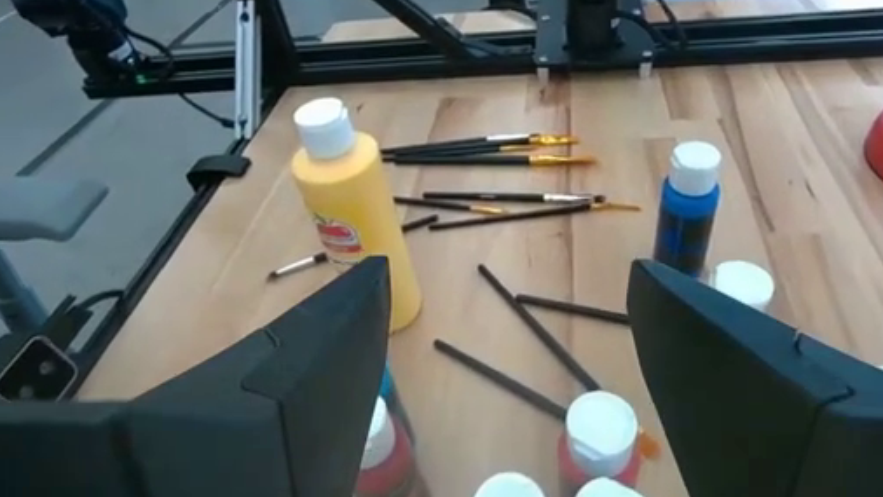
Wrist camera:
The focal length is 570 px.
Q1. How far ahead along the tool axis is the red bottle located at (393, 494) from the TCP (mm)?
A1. 95 mm

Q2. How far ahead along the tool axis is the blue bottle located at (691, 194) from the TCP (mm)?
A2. 224 mm

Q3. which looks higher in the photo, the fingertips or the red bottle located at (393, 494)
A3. the fingertips

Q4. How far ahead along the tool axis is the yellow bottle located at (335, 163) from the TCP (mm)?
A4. 196 mm

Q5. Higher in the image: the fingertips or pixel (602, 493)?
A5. the fingertips

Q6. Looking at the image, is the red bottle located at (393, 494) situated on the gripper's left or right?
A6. left

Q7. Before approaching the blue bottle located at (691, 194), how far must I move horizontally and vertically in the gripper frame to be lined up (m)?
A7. right by 0.124 m, down by 0.050 m

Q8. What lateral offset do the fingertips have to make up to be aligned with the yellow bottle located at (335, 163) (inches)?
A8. left by 3.1 in

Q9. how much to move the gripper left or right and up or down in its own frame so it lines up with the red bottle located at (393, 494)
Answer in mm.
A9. left by 43 mm, down by 147 mm

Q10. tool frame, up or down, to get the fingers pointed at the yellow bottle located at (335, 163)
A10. down

